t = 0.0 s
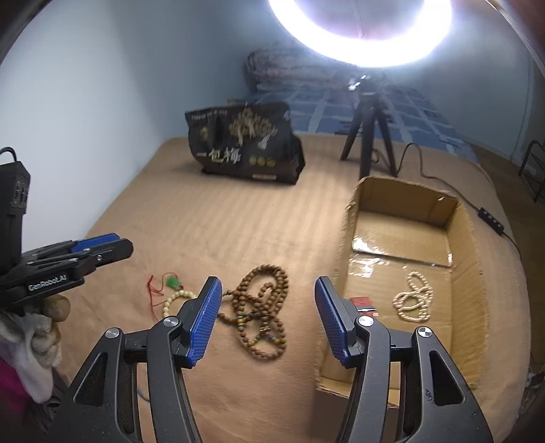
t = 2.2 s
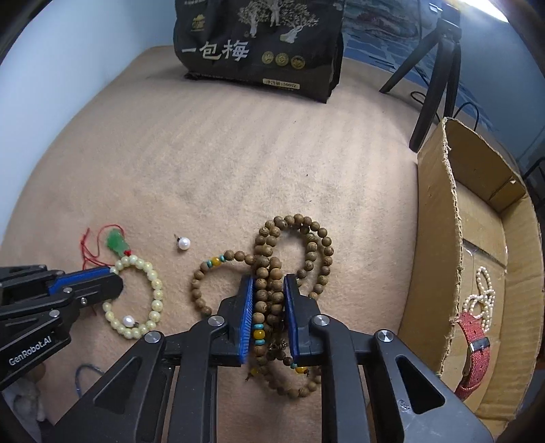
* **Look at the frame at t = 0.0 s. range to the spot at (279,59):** 80.0 cm
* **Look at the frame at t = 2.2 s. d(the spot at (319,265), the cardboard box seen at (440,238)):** 8.1 cm
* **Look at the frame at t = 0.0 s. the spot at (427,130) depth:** 49.5 cm
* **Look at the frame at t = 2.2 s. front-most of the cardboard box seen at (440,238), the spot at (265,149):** the cardboard box seen at (440,238)
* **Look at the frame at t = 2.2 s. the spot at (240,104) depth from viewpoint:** 20.9 cm
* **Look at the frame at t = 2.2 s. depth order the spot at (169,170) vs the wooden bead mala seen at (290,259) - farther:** the spot at (169,170)
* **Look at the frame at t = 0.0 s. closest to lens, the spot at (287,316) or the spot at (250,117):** the spot at (287,316)
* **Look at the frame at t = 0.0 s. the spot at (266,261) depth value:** 27.7 cm
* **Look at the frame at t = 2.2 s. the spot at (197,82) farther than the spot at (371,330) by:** 13.0 cm
